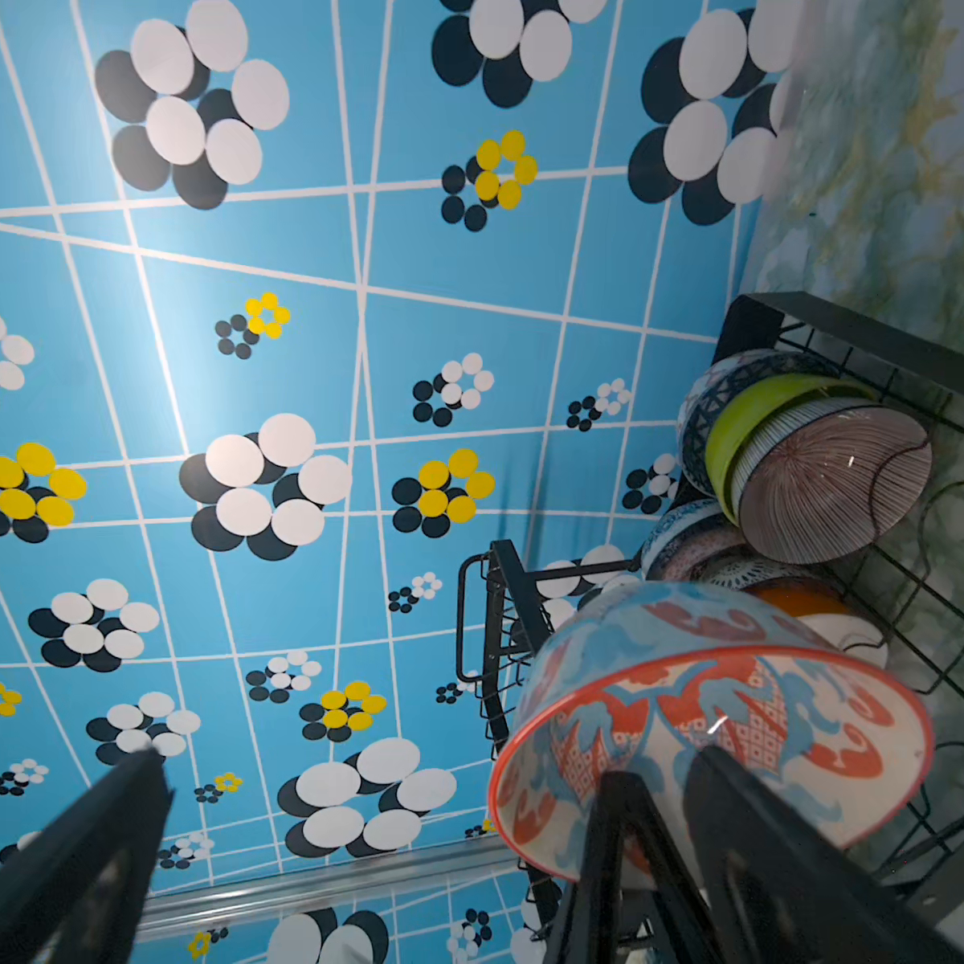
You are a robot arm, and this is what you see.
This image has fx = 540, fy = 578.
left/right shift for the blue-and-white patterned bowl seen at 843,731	Right by 136 mm.
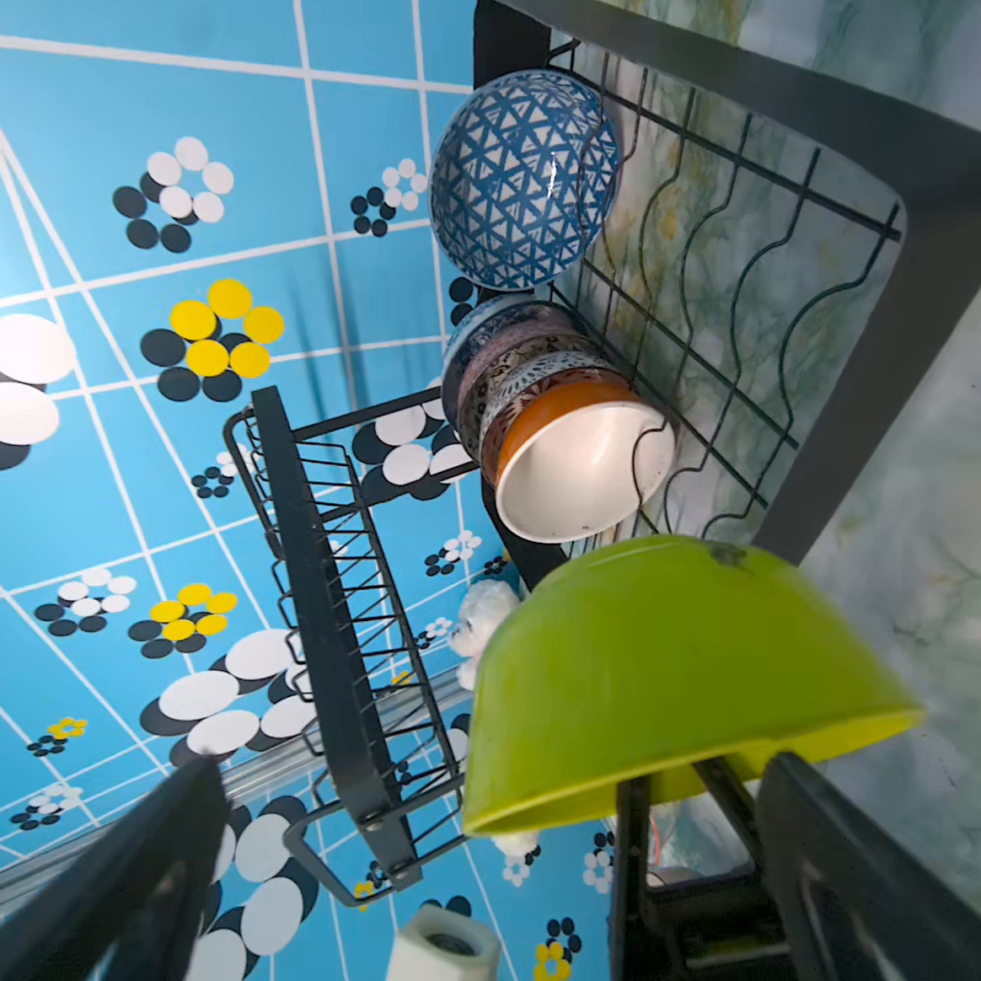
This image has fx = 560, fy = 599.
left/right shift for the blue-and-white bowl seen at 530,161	Right by 29 mm.
